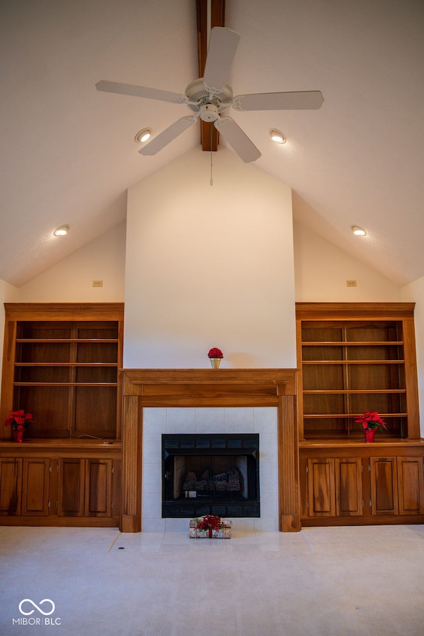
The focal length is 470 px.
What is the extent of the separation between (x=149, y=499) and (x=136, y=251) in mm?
2528

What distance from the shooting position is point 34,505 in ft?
15.8

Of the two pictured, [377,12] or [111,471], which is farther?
[111,471]

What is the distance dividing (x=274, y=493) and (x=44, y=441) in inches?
98.1

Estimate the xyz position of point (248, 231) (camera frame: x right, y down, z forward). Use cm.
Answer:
(38, -92, 506)

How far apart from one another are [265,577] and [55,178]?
363 centimetres

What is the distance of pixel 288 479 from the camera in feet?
15.3

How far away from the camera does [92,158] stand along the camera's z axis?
412 cm

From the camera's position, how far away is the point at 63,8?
271cm

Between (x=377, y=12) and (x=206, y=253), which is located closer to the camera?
(x=377, y=12)

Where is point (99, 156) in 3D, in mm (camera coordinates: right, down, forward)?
(-989, -1415, 4156)

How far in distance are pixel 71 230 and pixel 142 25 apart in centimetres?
243

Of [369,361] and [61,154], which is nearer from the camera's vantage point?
[61,154]

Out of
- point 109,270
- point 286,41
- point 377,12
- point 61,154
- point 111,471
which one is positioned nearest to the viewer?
point 377,12

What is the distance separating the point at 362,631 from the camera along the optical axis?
112 inches

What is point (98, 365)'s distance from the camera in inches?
211

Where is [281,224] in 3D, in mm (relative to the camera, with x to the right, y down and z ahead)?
(741, -999, 5078)

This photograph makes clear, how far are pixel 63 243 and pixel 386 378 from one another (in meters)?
4.10

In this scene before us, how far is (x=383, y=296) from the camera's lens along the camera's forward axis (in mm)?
5723

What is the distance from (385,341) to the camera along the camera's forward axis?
5578 millimetres

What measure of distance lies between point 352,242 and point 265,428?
229cm

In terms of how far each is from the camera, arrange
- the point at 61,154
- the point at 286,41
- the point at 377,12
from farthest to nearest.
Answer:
the point at 61,154
the point at 286,41
the point at 377,12

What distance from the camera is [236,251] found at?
16.5 ft
